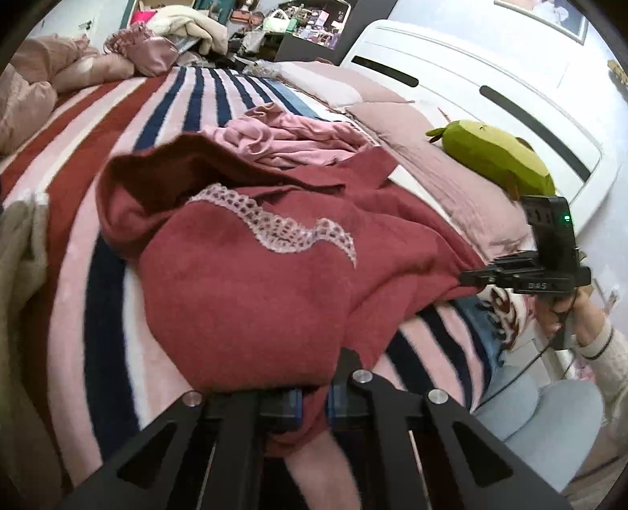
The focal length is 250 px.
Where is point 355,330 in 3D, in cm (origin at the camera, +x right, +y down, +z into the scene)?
(2.4, 4.4, 13.7)

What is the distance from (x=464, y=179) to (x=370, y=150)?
30.8 centimetres

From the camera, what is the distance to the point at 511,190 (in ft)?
1.476

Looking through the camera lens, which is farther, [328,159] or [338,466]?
[328,159]

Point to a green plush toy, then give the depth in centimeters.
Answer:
[495,154], 45.6 centimeters

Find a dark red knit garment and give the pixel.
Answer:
(254, 284)

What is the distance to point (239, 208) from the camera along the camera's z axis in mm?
98

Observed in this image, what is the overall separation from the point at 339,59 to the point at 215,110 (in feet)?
4.013

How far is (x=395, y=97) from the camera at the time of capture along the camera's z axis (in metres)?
0.854

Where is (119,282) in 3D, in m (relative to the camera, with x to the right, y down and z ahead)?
(-0.138, 0.018, 0.133)

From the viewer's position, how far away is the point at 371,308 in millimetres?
152

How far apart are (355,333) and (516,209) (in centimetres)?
59.0

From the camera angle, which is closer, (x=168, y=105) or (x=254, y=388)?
(x=254, y=388)

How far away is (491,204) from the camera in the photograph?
0.427 meters

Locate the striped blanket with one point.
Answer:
(94,163)

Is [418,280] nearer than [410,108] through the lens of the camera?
Yes

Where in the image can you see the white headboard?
[474,75]

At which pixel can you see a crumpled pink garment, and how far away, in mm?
(282, 139), 339 mm

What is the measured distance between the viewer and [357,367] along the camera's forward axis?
3.29 inches

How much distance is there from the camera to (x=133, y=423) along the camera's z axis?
81 millimetres

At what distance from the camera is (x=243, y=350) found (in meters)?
0.068

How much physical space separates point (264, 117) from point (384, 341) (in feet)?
1.090
